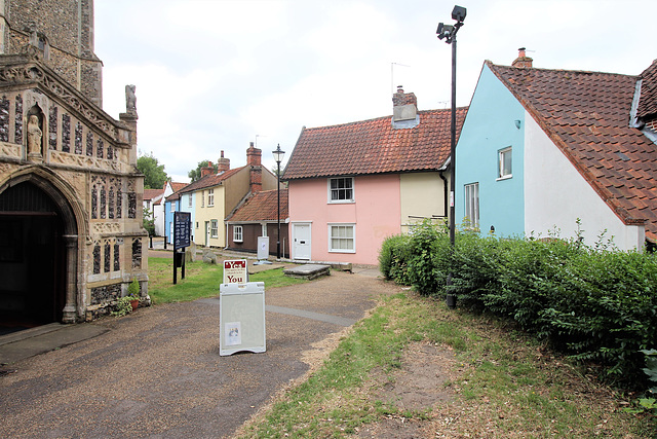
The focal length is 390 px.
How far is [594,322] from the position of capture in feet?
15.3

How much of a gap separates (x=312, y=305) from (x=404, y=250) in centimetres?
440

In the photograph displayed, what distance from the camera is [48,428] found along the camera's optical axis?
452 centimetres

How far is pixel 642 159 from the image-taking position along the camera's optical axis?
28.3ft

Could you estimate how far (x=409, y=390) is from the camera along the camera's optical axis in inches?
202

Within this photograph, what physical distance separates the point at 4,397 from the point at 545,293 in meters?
7.85

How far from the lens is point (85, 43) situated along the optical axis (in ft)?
52.4

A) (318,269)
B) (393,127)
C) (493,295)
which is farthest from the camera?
(393,127)

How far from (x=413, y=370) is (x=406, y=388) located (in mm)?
643

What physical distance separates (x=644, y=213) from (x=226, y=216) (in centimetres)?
3027

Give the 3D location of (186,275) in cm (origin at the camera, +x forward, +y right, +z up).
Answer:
(1712, -627, -244)

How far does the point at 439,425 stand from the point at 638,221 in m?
5.39

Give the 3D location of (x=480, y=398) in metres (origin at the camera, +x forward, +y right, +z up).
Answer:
(4.70, 1.84, -2.16)

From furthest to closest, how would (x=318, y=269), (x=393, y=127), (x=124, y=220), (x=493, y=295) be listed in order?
(x=393, y=127) → (x=318, y=269) → (x=124, y=220) → (x=493, y=295)

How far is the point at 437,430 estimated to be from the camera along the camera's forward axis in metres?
4.09

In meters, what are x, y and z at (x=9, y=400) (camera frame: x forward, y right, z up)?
(5.38, -4.41, -2.50)

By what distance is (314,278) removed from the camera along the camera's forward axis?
15.8 meters

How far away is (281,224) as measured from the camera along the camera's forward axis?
1048 inches

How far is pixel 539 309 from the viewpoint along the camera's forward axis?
614 centimetres

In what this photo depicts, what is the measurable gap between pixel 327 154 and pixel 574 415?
20215 millimetres

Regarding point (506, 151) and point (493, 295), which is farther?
point (506, 151)

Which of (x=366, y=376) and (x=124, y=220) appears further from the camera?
(x=124, y=220)

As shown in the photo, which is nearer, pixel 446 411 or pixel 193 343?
pixel 446 411
